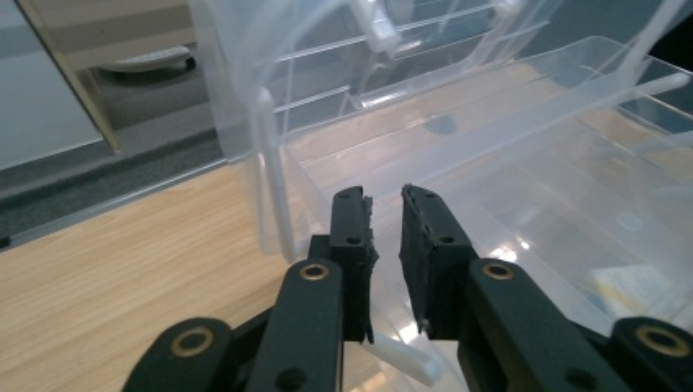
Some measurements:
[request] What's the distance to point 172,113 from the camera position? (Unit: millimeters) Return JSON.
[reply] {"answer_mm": 1528}
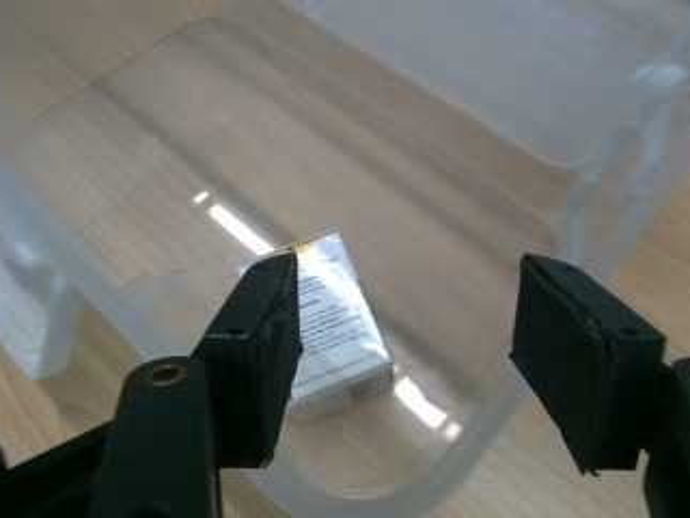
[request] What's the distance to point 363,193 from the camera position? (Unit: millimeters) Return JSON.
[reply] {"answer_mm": 267}
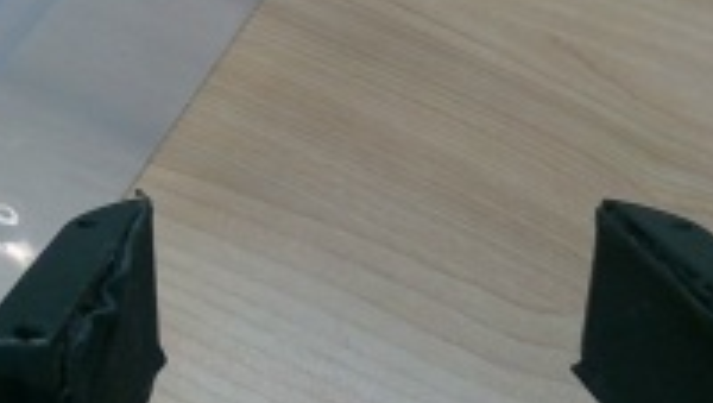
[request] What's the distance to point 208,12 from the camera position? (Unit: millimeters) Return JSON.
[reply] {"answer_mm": 265}
